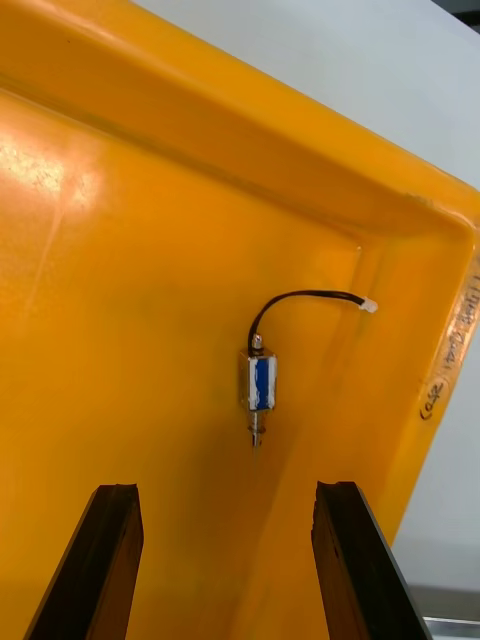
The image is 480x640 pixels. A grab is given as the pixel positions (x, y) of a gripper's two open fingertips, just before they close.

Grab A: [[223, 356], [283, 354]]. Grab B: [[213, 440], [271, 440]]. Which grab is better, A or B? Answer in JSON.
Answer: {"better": "A", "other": "slips"}

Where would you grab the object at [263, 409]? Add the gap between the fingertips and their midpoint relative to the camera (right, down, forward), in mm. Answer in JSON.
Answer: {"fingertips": [[227, 375], [279, 367]], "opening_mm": 29, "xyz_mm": [12, 32, 204]}

